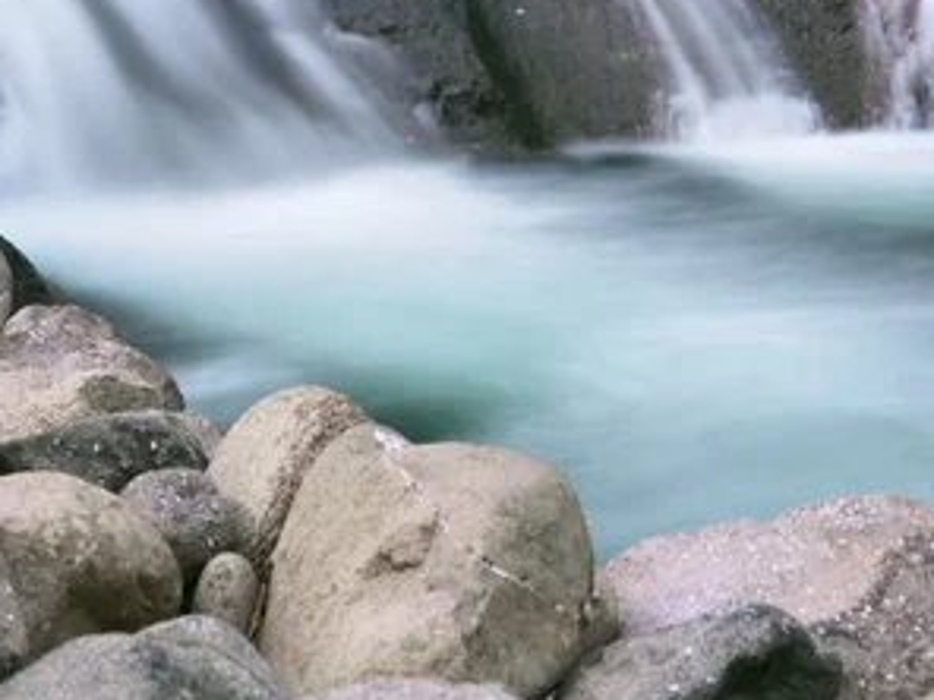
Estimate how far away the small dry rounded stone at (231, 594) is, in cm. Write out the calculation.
Opposite edges: (246, 557), (220, 620)
Real size ≈ 9.9 cm
Size in pixels = √((246 − 220)² + (620 − 557)²) = 68 px
Focal length ≈ 2220 px
Distance from the camera = focal length × real size / size in pixels = 2220 × 9.9 / 68 = 323.2 cm
